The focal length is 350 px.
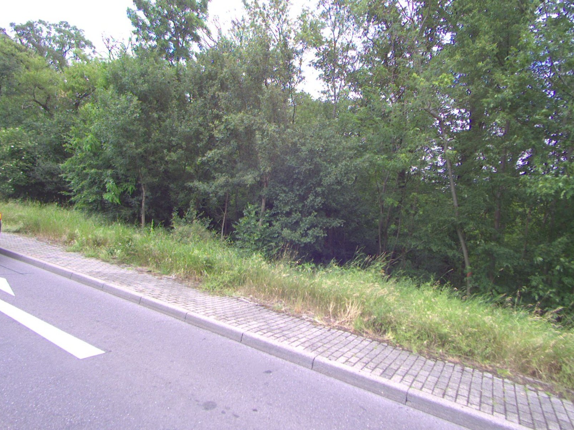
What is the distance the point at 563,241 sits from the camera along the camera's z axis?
8.76 metres

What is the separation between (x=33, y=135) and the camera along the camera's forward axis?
1978cm

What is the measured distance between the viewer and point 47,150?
65.1 ft

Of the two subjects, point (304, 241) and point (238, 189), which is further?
point (238, 189)

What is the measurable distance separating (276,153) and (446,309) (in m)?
6.64

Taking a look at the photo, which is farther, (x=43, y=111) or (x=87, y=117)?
(x=43, y=111)

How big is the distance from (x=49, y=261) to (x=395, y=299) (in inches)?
270

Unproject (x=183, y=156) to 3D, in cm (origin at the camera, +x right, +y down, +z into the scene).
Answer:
(-414, -224, 1423)

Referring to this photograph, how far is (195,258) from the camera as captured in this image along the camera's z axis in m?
7.08

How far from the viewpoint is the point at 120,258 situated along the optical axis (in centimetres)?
807

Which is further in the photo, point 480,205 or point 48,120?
point 48,120

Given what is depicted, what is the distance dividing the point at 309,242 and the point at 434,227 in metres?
4.24

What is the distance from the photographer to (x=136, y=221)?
15.7m

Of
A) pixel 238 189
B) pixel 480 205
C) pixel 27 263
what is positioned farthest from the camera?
pixel 238 189

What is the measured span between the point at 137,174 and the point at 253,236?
23.9 ft

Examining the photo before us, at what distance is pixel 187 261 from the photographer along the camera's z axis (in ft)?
24.4

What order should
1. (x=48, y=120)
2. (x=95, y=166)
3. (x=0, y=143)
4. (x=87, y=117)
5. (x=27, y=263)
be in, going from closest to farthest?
(x=27, y=263) → (x=95, y=166) → (x=87, y=117) → (x=0, y=143) → (x=48, y=120)

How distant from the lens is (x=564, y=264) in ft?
29.3

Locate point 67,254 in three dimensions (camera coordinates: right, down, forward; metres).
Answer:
(-5.27, 0.91, 8.47)

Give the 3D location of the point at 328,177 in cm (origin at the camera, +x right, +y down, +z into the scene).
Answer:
(129, -111, 1107)

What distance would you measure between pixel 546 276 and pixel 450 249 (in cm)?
269

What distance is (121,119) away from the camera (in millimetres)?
12994

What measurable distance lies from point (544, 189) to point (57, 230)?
40.5 ft
